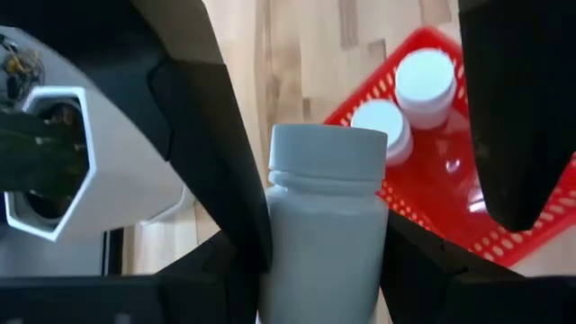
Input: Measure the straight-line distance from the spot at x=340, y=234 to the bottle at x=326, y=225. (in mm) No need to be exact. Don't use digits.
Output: five millimetres
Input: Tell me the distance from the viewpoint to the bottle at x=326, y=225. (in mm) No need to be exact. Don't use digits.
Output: eighty-one millimetres
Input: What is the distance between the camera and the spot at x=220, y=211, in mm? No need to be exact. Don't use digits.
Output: sixty-four millimetres
